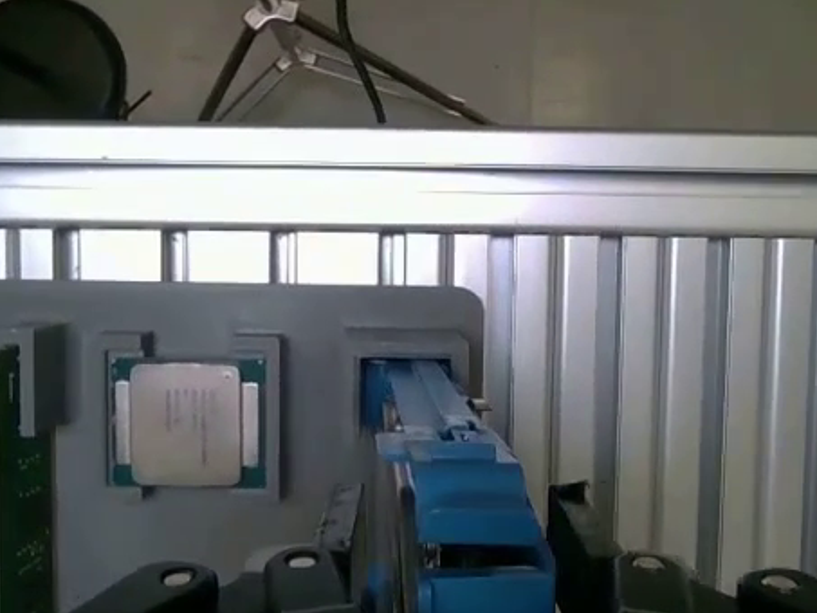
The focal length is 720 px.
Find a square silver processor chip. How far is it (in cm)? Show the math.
Pixel: (183, 402)
Endpoints: (184, 363), (184, 485)
Apparent size = 485 - 363 = 122 px
True size: about 4.2 cm
Depth = focal length * true size / apparent size = 720 * 4.2 / 122 = 24.8 cm
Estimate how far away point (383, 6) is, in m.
1.055
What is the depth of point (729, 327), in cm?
26.6
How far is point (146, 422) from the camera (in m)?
0.240
